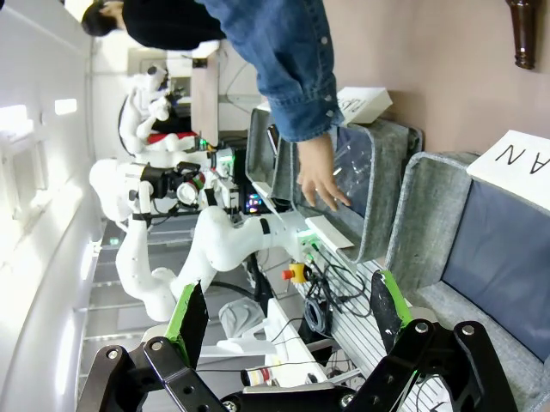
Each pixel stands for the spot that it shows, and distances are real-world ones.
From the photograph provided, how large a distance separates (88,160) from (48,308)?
2856 mm

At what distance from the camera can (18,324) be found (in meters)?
1.751

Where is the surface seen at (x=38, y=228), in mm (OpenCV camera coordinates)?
(-2329, 162, 2465)

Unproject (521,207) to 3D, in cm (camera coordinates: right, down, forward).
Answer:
(29.4, -0.6, 29.3)

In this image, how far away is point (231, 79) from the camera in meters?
1.987

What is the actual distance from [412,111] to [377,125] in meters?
0.065

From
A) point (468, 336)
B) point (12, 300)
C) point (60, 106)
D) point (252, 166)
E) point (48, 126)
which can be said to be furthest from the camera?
point (60, 106)

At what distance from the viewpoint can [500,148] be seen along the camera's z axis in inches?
10.45

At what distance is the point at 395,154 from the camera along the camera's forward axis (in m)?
0.427

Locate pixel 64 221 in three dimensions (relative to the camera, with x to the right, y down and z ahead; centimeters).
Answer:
(-255.7, 10.6, 320.9)

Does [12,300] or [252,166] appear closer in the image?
[252,166]

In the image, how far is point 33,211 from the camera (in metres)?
2.377

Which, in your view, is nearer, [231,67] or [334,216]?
[334,216]

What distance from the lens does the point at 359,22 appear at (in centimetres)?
53.0

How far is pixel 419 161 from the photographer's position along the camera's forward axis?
1.135 feet

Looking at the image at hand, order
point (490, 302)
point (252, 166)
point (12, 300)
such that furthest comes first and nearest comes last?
point (12, 300) → point (252, 166) → point (490, 302)

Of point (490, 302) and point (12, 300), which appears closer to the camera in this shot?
point (490, 302)

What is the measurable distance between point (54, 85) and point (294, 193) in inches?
147.73

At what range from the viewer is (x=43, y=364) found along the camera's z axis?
200.9 centimetres

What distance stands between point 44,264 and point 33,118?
148.8 centimetres

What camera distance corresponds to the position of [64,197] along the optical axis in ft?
10.869

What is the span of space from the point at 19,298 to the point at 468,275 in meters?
2.836

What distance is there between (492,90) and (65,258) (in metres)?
4.080
